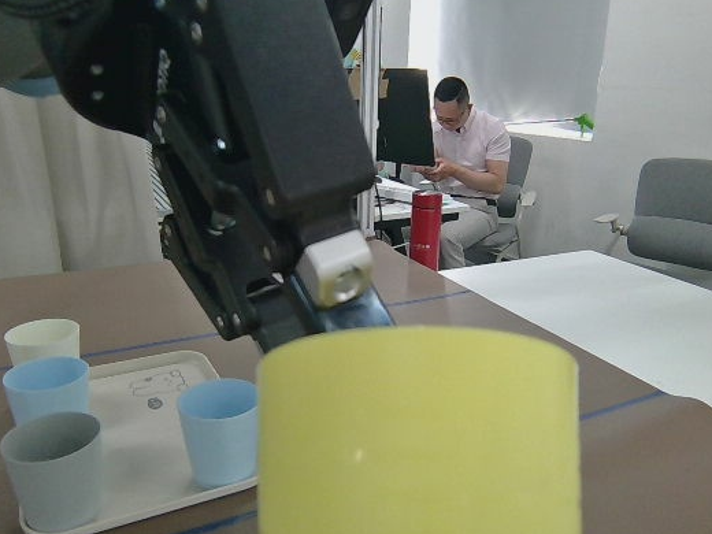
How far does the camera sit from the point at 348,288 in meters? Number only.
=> 0.173
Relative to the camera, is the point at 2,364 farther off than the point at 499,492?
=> Yes
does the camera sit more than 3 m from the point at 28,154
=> No
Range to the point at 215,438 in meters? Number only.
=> 0.557
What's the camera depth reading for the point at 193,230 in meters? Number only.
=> 0.217
